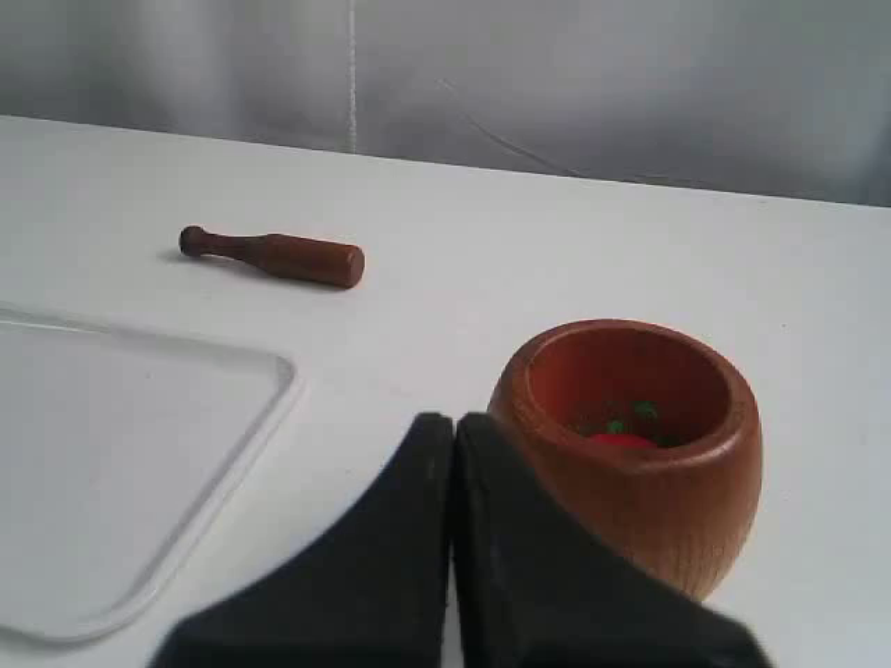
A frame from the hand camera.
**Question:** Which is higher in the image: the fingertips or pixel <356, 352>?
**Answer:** pixel <356, 352>

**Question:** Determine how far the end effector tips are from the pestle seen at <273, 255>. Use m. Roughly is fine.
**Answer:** 0.42 m

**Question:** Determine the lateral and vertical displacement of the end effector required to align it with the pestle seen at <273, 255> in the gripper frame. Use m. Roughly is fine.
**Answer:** 0.12 m left and 0.07 m down

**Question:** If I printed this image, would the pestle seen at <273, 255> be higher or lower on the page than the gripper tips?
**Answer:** higher

